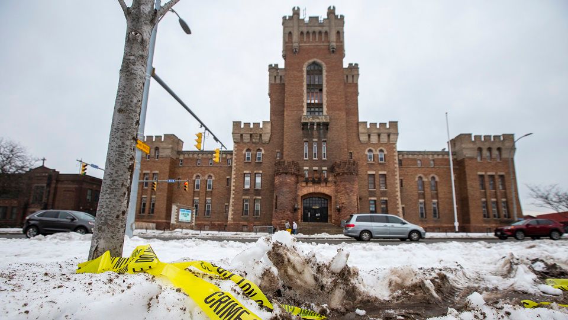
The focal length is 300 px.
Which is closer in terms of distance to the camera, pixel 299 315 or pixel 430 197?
pixel 299 315

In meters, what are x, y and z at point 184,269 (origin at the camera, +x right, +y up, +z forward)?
(-0.95, -1.05, 2.84)

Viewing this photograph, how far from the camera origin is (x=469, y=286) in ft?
16.0

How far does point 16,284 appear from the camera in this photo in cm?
236

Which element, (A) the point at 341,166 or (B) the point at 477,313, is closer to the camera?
(B) the point at 477,313

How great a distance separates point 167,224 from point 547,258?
3876cm

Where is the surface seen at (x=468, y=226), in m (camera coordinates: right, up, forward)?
(23.10, -8.27, 37.22)

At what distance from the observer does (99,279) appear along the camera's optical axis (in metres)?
2.42

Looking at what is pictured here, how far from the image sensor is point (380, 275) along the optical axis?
4.48 meters

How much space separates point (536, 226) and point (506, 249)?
1534 cm

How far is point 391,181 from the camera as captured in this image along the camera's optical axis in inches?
1476

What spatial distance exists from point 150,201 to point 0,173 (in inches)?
649

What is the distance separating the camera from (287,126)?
36906 millimetres

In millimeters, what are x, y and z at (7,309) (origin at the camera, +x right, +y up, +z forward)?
(-1684, -910, 1808)

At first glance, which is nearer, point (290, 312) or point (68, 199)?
point (290, 312)

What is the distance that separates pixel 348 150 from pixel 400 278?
34.9 m

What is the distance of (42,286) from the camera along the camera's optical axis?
232 cm

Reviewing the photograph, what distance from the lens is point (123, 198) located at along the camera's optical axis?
402cm

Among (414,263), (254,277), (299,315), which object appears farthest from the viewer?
(414,263)

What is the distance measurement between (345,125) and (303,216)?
12.5 metres

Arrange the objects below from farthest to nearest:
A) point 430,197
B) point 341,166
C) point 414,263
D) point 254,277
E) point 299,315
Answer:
point 430,197 > point 341,166 > point 414,263 > point 254,277 > point 299,315

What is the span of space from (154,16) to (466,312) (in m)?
5.57

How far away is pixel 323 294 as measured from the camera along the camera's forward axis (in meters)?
3.74
